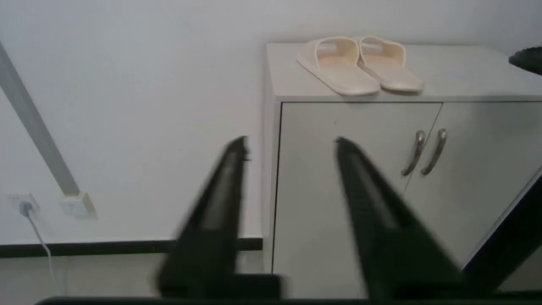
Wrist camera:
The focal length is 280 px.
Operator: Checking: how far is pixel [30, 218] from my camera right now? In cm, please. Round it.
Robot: around 74 cm
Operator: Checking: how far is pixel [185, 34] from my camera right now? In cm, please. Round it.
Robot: around 52 cm
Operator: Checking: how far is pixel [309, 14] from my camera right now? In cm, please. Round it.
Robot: around 53 cm
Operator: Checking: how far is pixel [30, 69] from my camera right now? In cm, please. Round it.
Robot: around 53 cm
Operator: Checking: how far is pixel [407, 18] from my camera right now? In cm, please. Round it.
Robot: around 55 cm
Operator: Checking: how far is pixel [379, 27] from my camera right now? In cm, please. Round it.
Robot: around 55 cm
